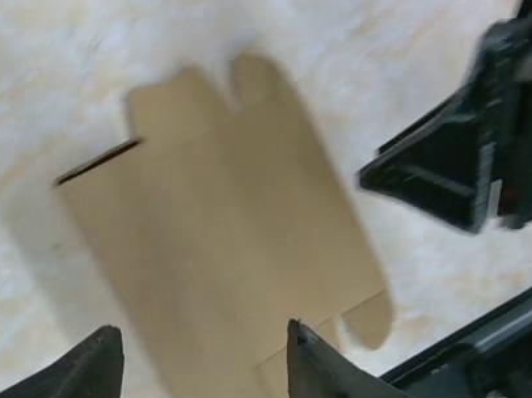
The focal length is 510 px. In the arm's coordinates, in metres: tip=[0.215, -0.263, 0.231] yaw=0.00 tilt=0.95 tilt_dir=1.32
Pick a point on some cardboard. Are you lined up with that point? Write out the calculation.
Cardboard: pixel (216, 220)
Spot straight below the gripper: (107, 309)
Error right in the picture ≈ 0.080 m
Error up in the picture ≈ 0.064 m
Picture right, in the arm's axes = (cos(yaw), sin(yaw)) = (cos(0.00), sin(0.00)) = (1.000, 0.000)
Picture up, in the arm's axes = (-sin(yaw), cos(yaw)) = (0.000, 1.000)
Move = error right · picture right + error up · picture up = 0.080 · (1.000, 0.000) + 0.064 · (0.000, 1.000) = (0.080, 0.064) m
New position = tip + move = (0.215, -0.263) + (0.080, 0.064) = (0.295, -0.199) m
Length of the move = √(0.080² + 0.064²) = 0.102 m
Lined up (within 0.02 m)? 0.102 ≥ 0.02, so no
